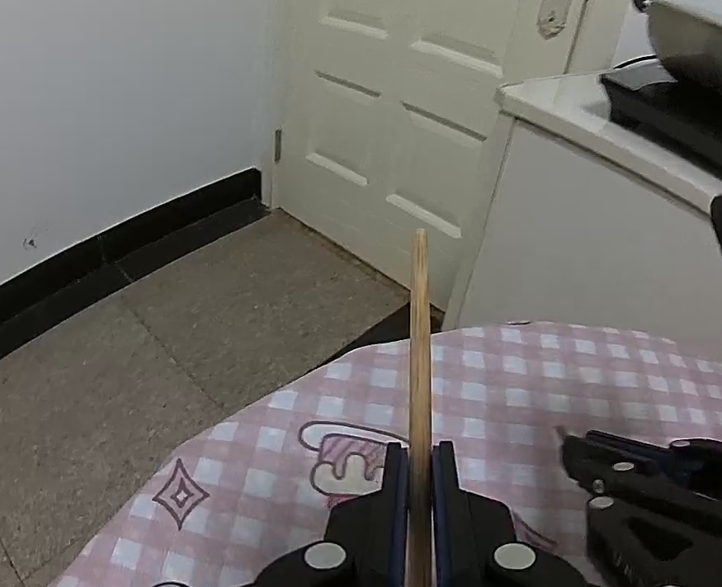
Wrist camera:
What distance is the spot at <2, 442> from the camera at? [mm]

914

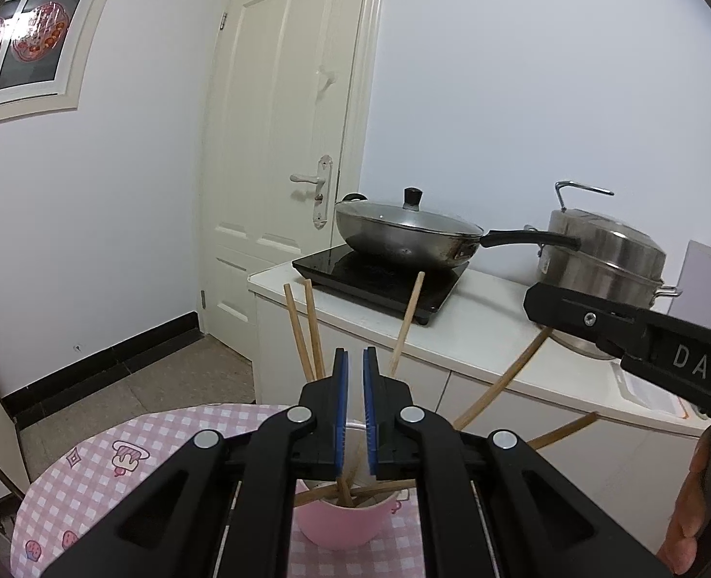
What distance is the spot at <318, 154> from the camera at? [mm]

953

